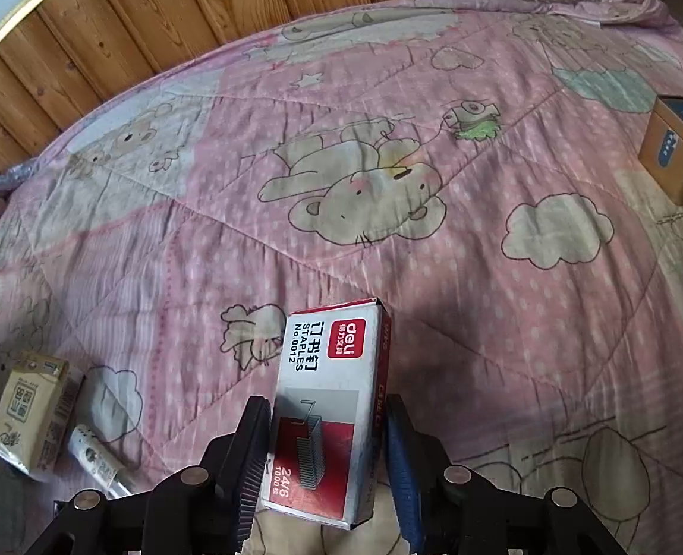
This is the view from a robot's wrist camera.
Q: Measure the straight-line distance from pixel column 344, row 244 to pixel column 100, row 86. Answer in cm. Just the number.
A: 43.9
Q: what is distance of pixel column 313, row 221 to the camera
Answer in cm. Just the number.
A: 19.7
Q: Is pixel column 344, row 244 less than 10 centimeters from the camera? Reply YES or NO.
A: NO
